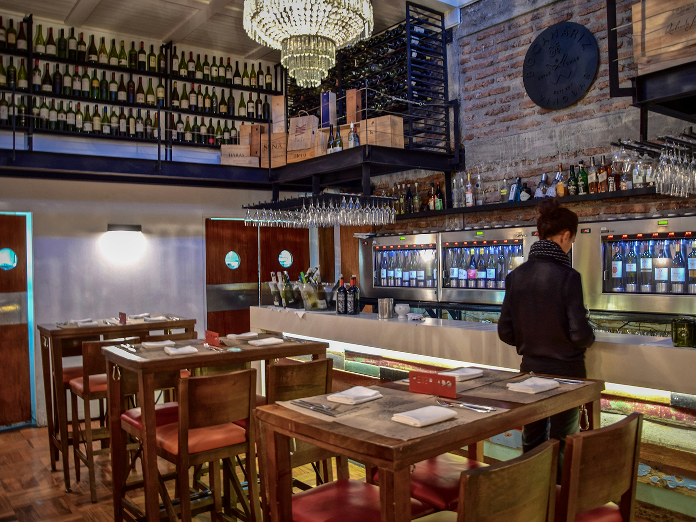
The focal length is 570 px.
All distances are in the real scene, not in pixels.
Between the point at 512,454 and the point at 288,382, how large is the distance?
1.65 meters

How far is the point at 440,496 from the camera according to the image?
199cm

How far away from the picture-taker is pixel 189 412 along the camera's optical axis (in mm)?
2557

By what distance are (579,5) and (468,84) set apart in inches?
53.4

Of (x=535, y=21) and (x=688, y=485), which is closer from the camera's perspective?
(x=688, y=485)

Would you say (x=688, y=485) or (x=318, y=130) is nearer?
(x=688, y=485)

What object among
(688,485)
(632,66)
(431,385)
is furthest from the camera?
(632,66)

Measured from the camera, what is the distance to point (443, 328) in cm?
375

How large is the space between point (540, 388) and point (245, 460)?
2.28 metres

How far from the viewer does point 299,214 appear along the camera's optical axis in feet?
17.5

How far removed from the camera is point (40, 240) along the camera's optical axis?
20.4 feet

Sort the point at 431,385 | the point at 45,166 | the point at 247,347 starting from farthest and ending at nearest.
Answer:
the point at 45,166
the point at 247,347
the point at 431,385

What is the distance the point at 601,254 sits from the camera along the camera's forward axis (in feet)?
14.9

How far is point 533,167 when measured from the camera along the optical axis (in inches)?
216

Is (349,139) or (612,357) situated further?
(349,139)

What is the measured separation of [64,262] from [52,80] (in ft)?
6.63

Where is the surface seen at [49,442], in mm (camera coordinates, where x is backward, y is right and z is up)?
(-4735, -2428, -1481)

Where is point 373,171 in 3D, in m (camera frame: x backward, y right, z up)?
(-6.13, 0.27, 0.95)

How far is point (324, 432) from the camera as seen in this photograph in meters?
1.71

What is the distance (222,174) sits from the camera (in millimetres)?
6533

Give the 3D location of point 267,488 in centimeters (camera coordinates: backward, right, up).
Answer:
(-193, -27, -76)

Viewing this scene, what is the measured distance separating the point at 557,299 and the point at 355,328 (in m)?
2.09

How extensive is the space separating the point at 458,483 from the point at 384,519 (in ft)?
2.17
